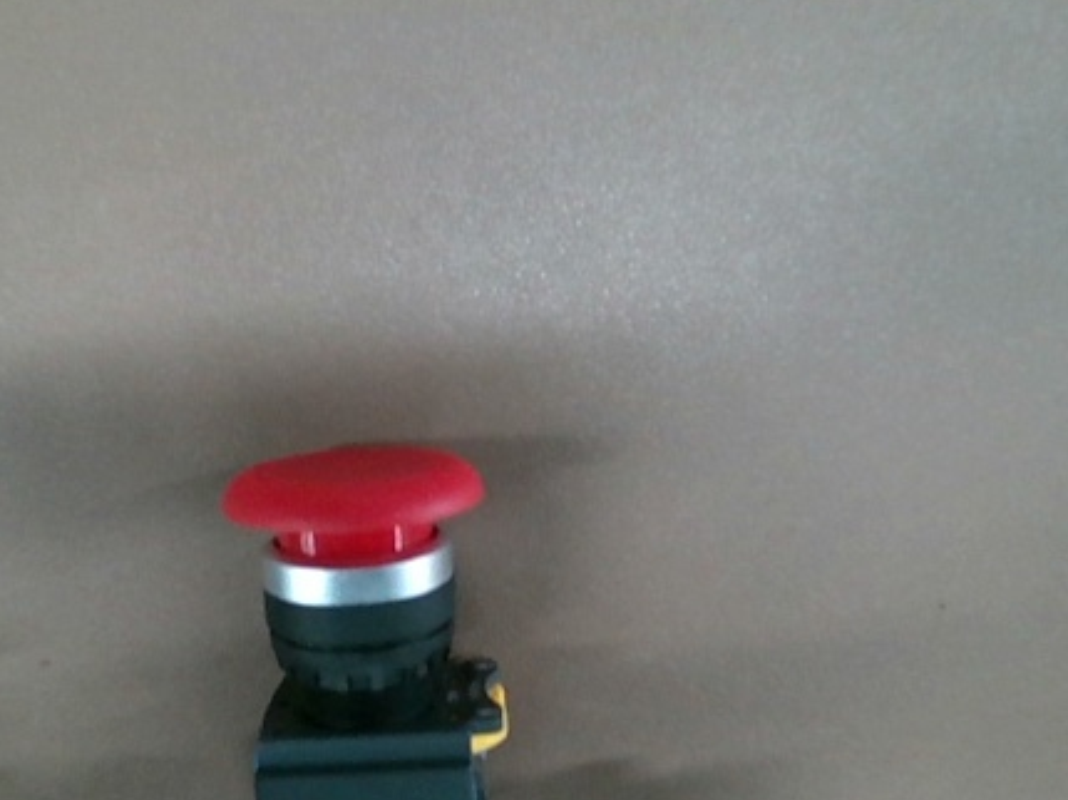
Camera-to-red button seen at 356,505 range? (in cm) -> 14.2 centimeters or so.
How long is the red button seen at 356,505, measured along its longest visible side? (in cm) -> Looks like 3.8 centimeters.
